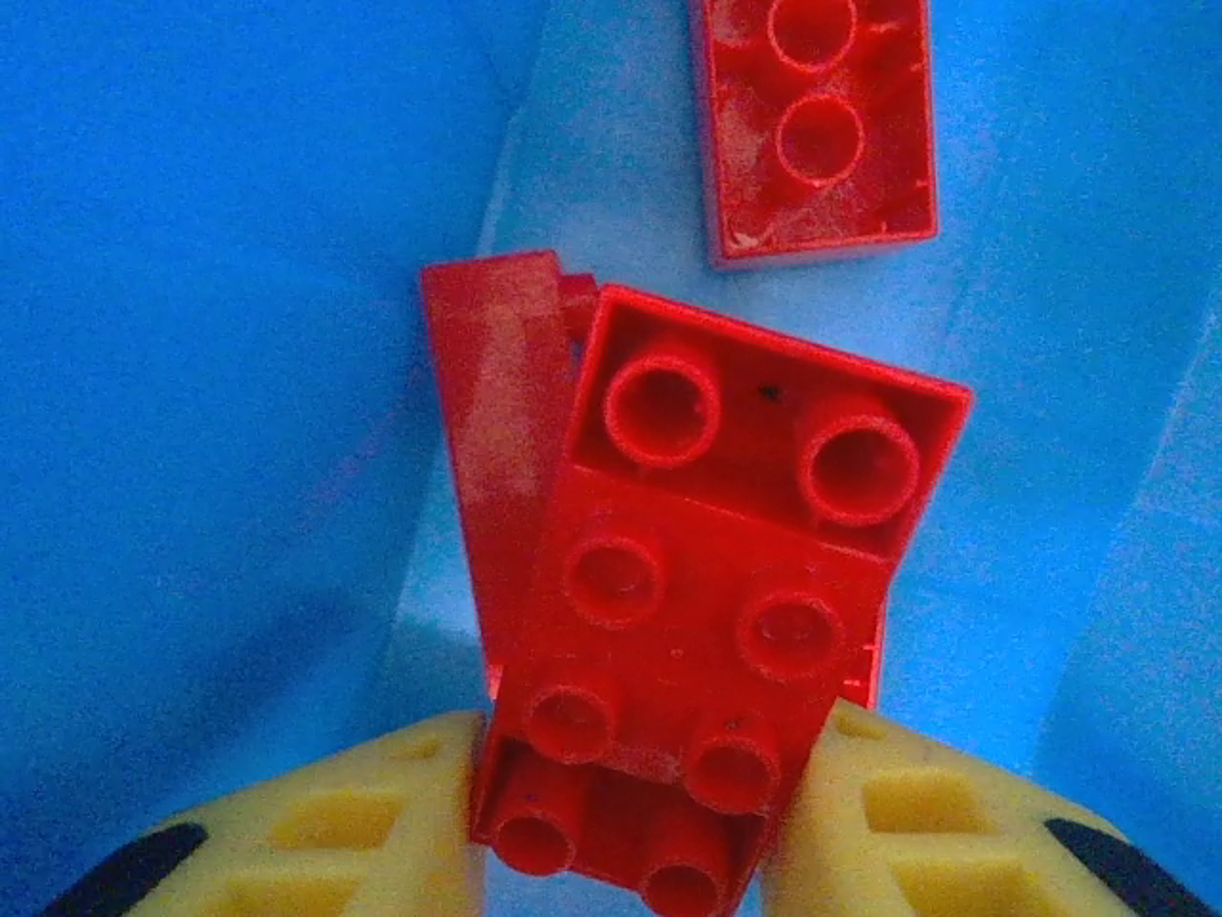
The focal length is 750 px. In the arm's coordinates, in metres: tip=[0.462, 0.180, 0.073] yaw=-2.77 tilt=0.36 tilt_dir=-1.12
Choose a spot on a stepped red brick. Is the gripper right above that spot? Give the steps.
Stepped red brick: pixel (697, 631)
Going straight down, the gripper lands at: (622, 741)
Gap right in the picture ≈ 0.008 m
Gap up in the picture ≈ 0.021 m
Picture right, in the arm's axes = (cos(yaw), sin(yaw)) = (cos(-2.77), sin(-2.77)) = (-0.932, -0.363)
Picture up, in the arm's axes = (-sin(yaw), cos(yaw)) = (0.363, -0.932)
Move = gap right × picture right + gap up × picture up = 0.008 × (-0.932, -0.363) + 0.021 × (0.363, -0.932) = (0.000, -0.022) m
Target = tip + move = (0.462, 0.180) + (0.000, -0.022) = (0.462, 0.158) m
Length of the move = √(0.000² + (-0.022)²) = 0.022 m
Lined up (within 0.02 m)? 0.022 ≥ 0.02, so no
